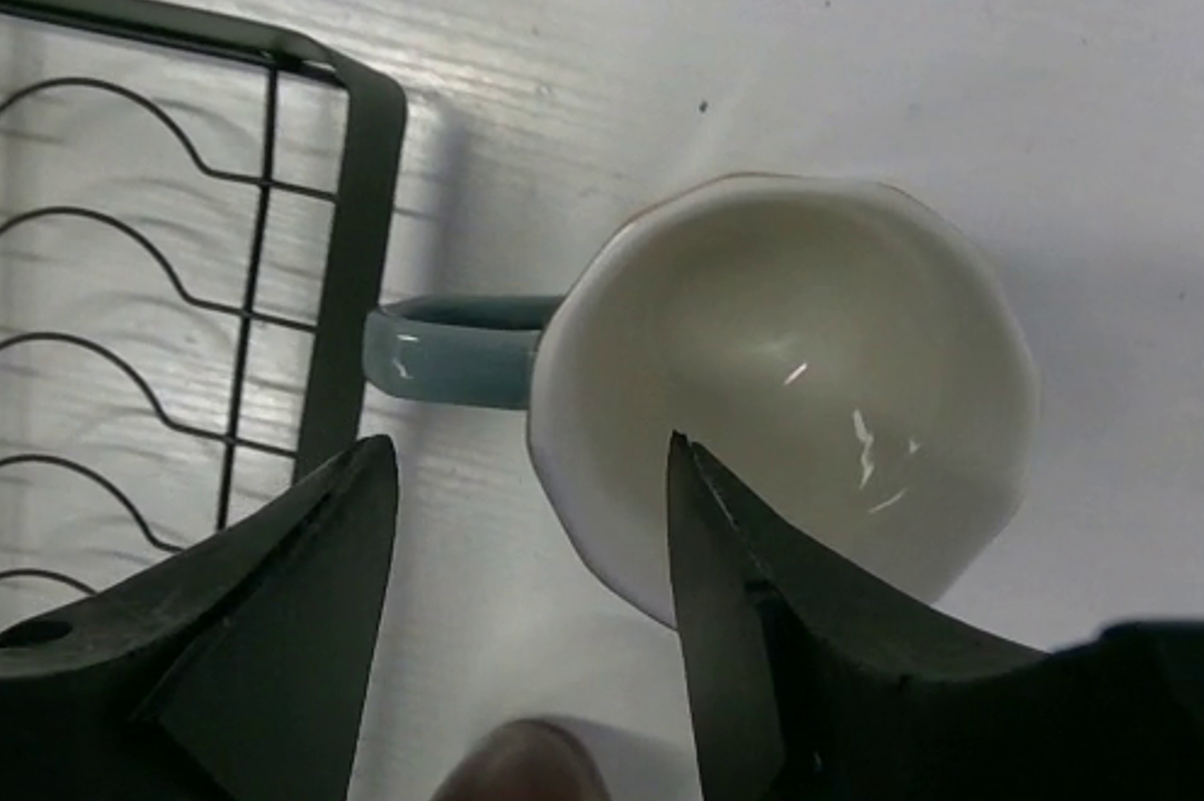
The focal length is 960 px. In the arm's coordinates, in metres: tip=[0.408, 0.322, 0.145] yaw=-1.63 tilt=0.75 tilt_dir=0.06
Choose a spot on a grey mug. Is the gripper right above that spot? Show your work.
Grey mug: at (787, 387)
Going straight down, the gripper lands at: (537, 442)
Error right in the image ≈ 0.046 m
Error up in the image ≈ 0.005 m
Image right, in the arm's axes = (cos(yaw), sin(yaw)) = (cos(-1.63), sin(-1.63)) = (-0.059, -0.998)
Image up, in the arm's axes = (-sin(yaw), cos(yaw)) = (0.998, -0.059)
Move = error right * image right + error up * image up = 0.046 * (-0.059, -0.998) + 0.005 * (0.998, -0.059) = (0.002, -0.046) m
Target = tip + move = (0.408, 0.322) + (0.002, -0.046) = (0.410, 0.276) m
Length of the move = sqrt(0.002^2 + (-0.046)^2) = 0.046 m
Lined up (within 0.02 m)? 0.046 >= 0.02, so no
